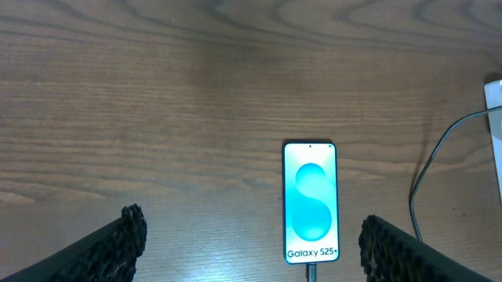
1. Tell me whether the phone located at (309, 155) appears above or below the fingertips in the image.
Above.
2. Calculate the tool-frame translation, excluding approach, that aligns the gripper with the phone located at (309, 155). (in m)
0.076 meters to the right, then 0.095 meters down.
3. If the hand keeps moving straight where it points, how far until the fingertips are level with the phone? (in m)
Roughly 0.229 meters.
